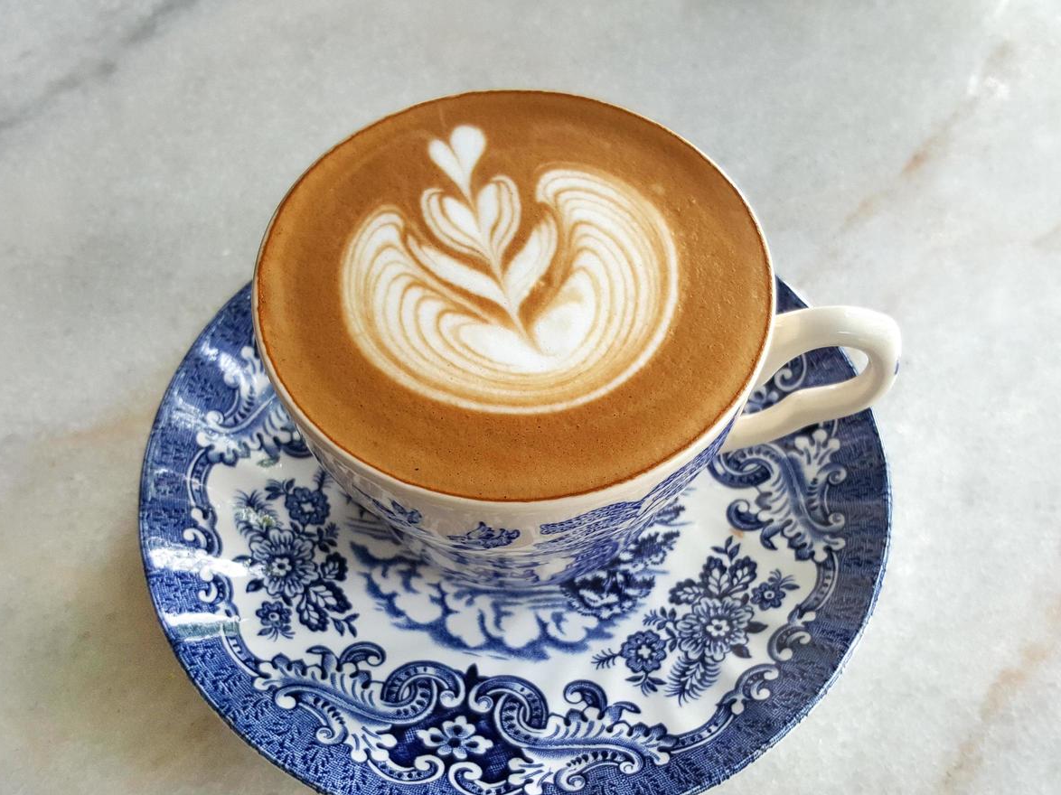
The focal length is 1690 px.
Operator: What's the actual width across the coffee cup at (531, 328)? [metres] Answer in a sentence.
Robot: A grasp on the coffee cup at (531, 328) requires a jaw opening of about 0.086 metres.
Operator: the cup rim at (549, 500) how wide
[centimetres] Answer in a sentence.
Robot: Measured across, the cup rim at (549, 500) comes to 8.5 centimetres.
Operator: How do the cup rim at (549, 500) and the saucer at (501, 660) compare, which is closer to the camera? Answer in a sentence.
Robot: Checking the cup rim at (549, 500) against the saucer at (501, 660), the one with less depth is the cup rim.
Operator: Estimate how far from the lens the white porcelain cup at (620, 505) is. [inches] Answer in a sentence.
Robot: From the lens, the white porcelain cup at (620, 505) is about 11.2 inches away.
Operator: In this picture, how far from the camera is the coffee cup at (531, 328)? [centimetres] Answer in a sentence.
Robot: The coffee cup at (531, 328) is at a depth of 29.3 centimetres.
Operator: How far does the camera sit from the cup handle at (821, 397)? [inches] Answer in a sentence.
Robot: The depth of the cup handle at (821, 397) is 12.3 inches.
